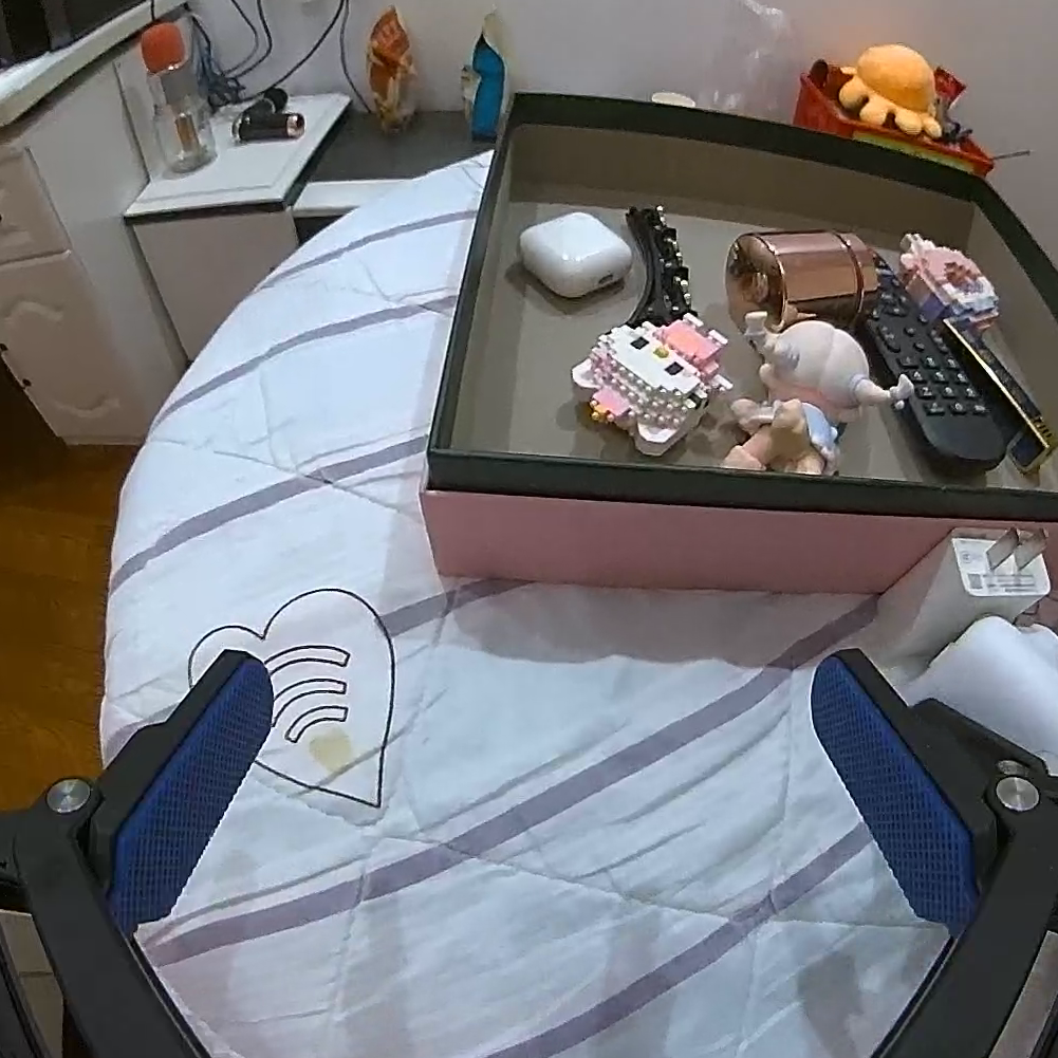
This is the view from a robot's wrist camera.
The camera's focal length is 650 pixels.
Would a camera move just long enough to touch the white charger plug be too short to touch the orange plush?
yes
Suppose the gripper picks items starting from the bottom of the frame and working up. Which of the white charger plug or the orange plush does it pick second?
the orange plush
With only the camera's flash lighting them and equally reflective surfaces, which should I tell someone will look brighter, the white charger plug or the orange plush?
the white charger plug
